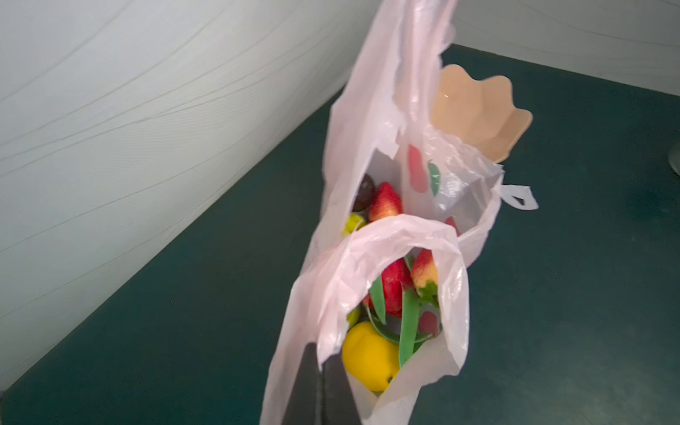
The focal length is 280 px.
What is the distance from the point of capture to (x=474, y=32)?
0.686 meters

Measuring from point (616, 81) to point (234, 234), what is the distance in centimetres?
78.1

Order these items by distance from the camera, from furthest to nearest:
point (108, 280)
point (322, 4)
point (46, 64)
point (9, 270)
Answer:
point (322, 4) → point (108, 280) → point (9, 270) → point (46, 64)

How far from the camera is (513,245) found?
1.447 feet

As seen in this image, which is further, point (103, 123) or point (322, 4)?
point (322, 4)

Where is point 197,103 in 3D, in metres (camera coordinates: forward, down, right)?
(0.470, -0.176, -0.247)

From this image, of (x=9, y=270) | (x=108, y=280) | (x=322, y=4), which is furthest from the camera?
(x=322, y=4)

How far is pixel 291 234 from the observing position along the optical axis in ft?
1.698

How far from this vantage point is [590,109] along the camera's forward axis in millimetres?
537

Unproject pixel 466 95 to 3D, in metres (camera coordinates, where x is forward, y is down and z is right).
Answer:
(0.552, -0.209, 0.238)

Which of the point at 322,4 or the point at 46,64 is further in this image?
the point at 322,4

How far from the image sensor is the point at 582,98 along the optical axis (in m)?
0.552

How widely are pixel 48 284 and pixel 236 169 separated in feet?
1.149

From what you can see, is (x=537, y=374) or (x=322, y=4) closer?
(x=537, y=374)

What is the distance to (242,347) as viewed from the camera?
1.419ft

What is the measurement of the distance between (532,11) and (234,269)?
29.57 inches

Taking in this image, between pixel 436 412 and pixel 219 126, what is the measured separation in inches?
21.03

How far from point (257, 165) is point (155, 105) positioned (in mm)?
237

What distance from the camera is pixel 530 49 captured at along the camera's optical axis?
633 mm

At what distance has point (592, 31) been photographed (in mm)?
553

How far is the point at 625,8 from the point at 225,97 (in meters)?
0.706

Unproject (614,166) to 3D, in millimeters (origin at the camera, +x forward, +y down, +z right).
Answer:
(473, -68, 425)

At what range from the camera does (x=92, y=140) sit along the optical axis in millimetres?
378
